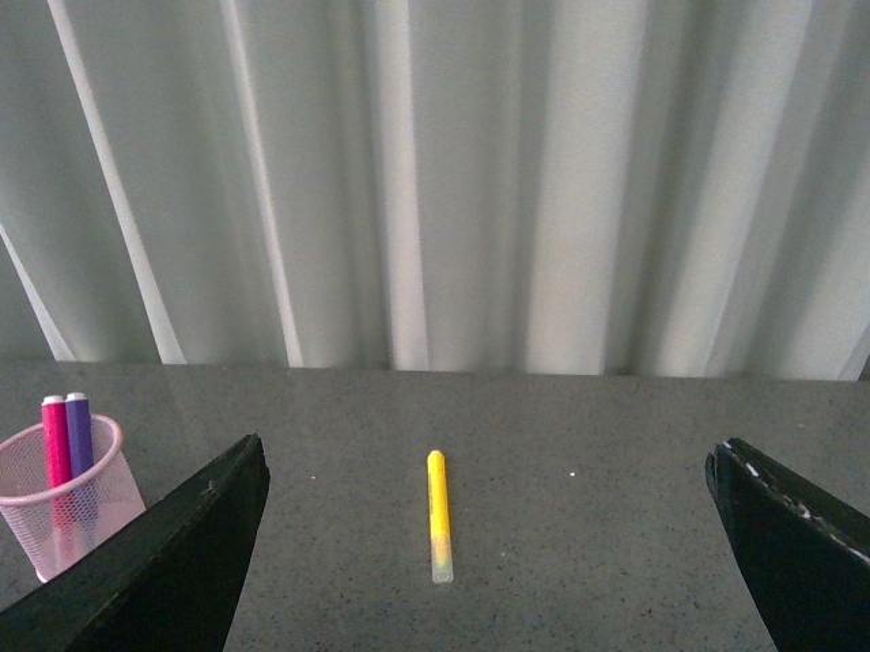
camera view, up or down, to get the fingers pointed at the pink cup at [53, 523] Down.
How far forward until the jaws are level with the pink cup at [53, 523]? 17.6 centimeters.
need to line the fingers up with the pink cup at [53, 523], which way, left or right? Left.
